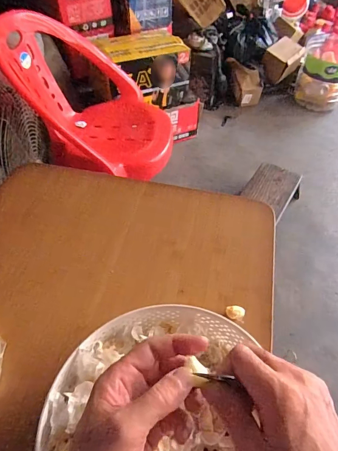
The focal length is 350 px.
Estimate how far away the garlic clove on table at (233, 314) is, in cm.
45.3
